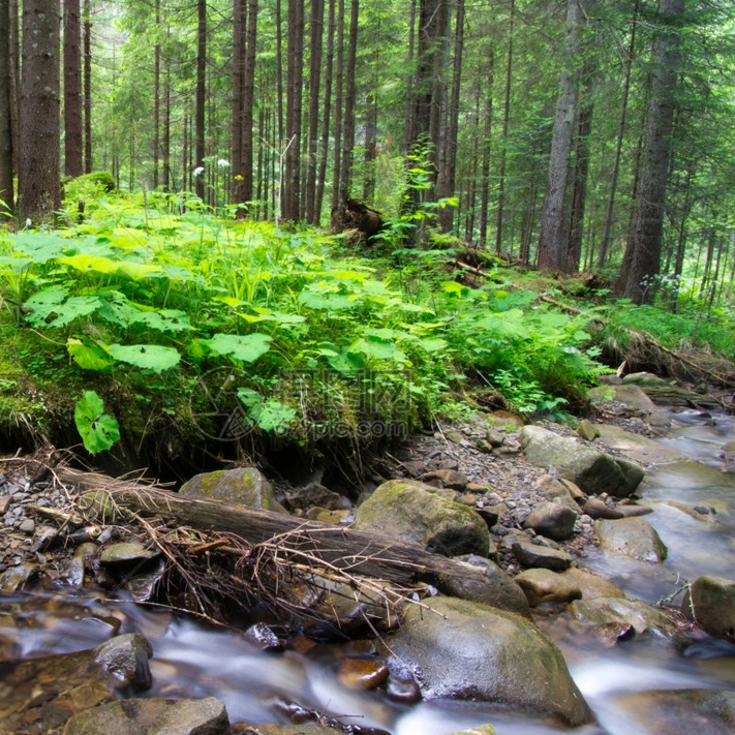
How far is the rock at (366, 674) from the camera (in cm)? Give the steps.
Opposite edges: (337, 672), (388, 675)
Actual size ~ 25.3 cm
Size in the image = sqrt((388 - 337)**2 + (675 - 672)**2) = 51 px
Focal length ~ 580 px
Distance from the camera = focal length * actual size / size in the image = 580 * 25.3 / 51 = 287.7 cm
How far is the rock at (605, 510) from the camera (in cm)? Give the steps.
Opposite edges: (587, 498), (621, 518)
Actual size ~ 34.2 cm
Size in the image = sqrt((621 - 587)**2 + (518 - 498)**2) = 39 px
Distance from the camera = focal length * actual size / size in the image = 580 * 34.2 / 39 = 508.6 cm
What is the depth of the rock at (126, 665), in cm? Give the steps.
Opposite edges: (92, 652), (152, 652)
Actual size ~ 27.8 cm
Size in the image = 152 - 92 = 60 px
Distance from the camera = focal length * actual size / size in the image = 580 * 27.8 / 60 = 268.7 cm
